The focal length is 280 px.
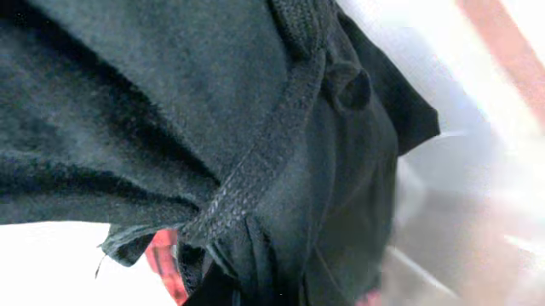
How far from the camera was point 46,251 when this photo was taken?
0.772 feet

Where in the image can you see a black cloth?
(170, 127)

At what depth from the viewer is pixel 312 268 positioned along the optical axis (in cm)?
6.7

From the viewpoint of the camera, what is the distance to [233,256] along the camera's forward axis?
0.226 feet

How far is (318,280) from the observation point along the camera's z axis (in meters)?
0.062
